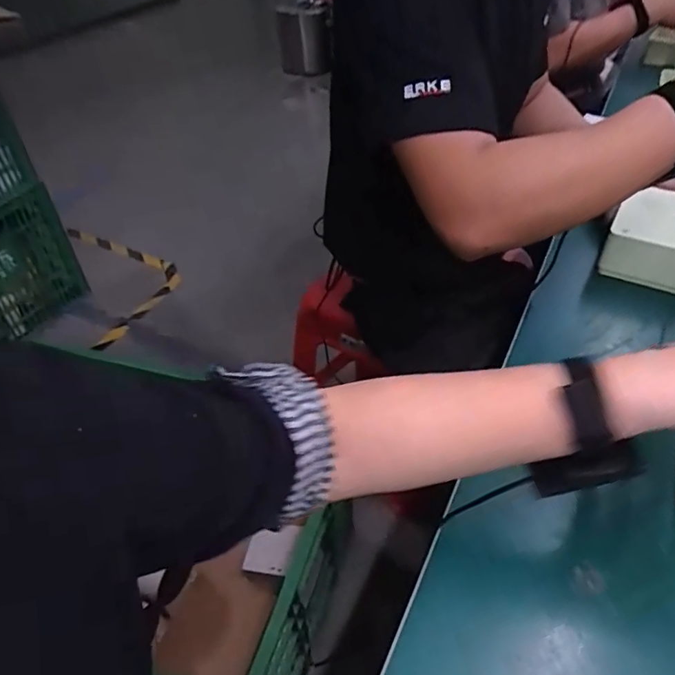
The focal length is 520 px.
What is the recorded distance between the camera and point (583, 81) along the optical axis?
49.65 inches

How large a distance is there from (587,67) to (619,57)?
0.097m

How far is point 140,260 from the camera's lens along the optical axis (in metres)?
2.039

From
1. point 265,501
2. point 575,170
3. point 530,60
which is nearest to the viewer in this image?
point 265,501

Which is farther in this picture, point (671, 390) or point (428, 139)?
point (428, 139)

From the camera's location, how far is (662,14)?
1079 mm

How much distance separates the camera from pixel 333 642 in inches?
39.45

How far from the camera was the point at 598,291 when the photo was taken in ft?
2.086

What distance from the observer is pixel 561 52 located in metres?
1.122

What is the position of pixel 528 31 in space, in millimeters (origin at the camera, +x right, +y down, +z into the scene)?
(245, -390, 670)

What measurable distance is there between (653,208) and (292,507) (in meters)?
0.593

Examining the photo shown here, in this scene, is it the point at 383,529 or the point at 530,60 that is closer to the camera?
the point at 530,60

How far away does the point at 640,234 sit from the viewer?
0.602 m

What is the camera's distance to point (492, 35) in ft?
2.049

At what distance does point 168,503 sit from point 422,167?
370 millimetres

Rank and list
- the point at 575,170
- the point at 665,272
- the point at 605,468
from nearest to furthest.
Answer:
1. the point at 605,468
2. the point at 575,170
3. the point at 665,272

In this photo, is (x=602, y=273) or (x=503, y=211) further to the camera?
(x=602, y=273)

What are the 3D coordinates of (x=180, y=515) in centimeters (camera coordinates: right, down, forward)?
(-7.2, 8.2, 24.2)

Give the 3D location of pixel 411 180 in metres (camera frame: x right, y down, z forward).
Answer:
(0.070, -0.147, 0.492)

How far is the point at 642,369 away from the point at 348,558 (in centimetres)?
93.4

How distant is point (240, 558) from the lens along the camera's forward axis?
94.7 centimetres

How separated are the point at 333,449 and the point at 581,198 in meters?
0.324

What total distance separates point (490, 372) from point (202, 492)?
0.187 m
